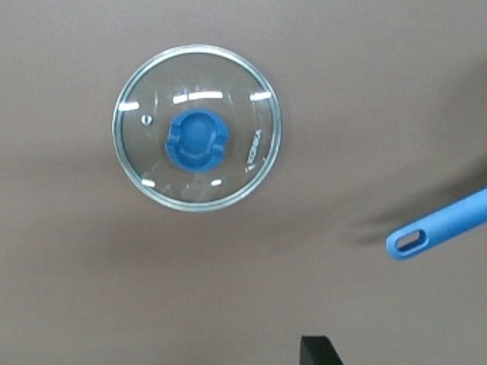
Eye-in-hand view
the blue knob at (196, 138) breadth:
52 millimeters
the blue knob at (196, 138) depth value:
520 millimeters
